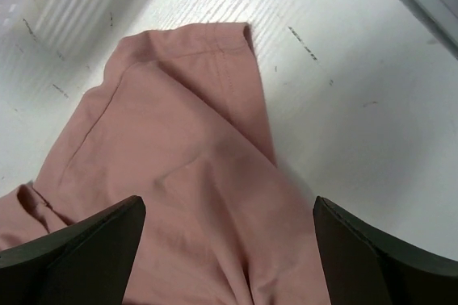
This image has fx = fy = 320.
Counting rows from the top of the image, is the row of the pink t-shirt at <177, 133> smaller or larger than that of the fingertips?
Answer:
The row number is smaller for the pink t-shirt at <177, 133>.
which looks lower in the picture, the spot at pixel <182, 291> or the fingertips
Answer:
The spot at pixel <182, 291> is lower in the picture.
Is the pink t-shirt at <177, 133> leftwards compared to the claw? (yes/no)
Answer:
Yes.
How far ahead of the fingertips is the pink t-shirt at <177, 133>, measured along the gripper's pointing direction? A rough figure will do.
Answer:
Around 6 cm to go.
